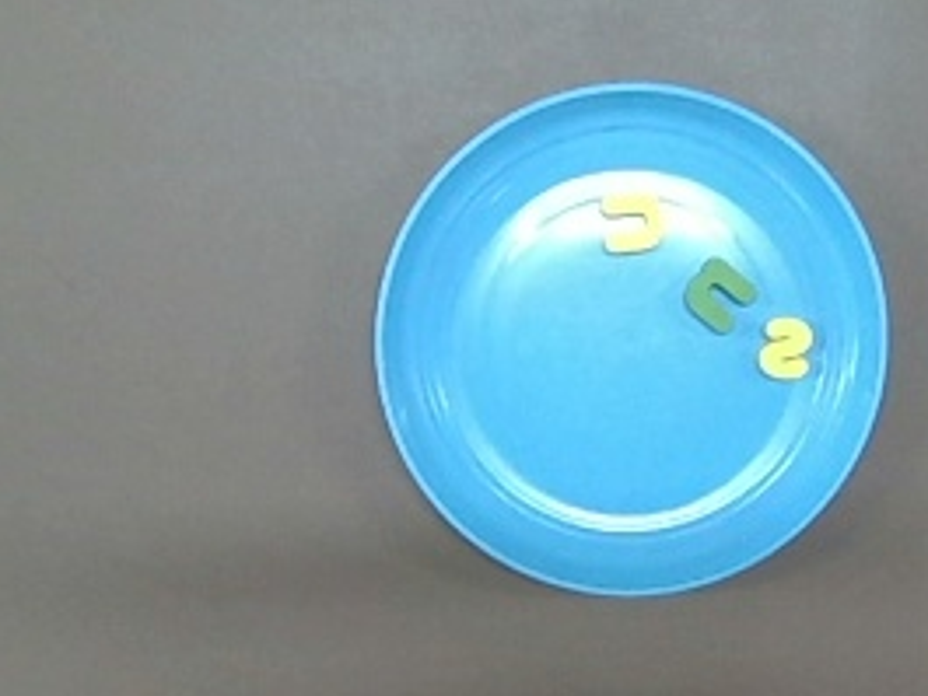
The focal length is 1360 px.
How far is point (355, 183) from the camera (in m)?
0.534
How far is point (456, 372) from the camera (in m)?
0.536
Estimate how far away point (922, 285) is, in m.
0.544
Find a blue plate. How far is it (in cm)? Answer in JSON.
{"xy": [635, 309], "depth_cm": 53.8}
